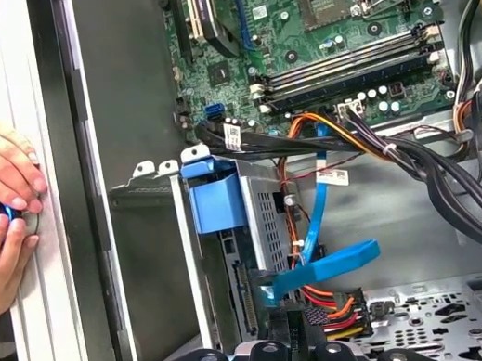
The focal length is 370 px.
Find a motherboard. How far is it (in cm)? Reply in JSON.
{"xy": [277, 38], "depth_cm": 34.0}
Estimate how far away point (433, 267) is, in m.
0.315
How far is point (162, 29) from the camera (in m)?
0.375
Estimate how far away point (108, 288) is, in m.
0.203
